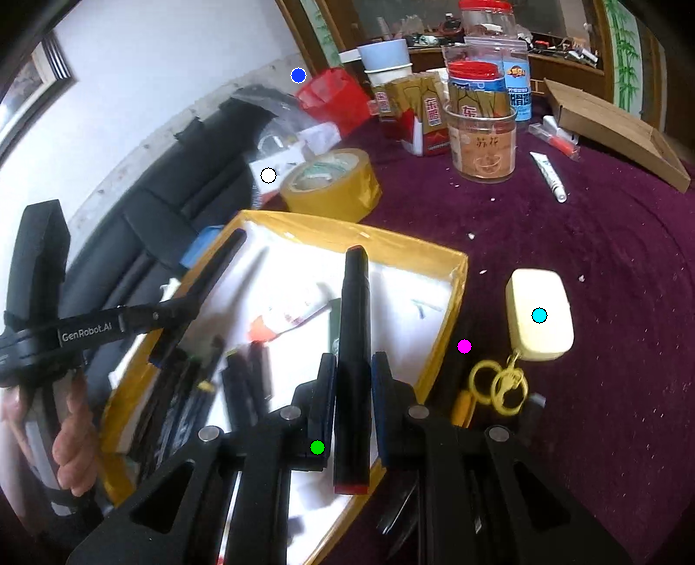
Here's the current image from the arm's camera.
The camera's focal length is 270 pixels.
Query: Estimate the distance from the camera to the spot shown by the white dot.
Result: approx. 0.747 metres
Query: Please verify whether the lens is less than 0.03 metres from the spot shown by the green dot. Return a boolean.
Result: false
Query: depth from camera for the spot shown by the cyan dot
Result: approx. 0.140 metres
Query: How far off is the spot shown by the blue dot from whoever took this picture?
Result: approx. 1.253 metres
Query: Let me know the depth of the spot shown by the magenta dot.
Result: approx. 0.160 metres
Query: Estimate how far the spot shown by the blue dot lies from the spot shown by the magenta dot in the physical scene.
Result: approx. 1.828 metres
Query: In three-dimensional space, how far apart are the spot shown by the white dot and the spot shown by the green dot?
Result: approx. 0.830 metres
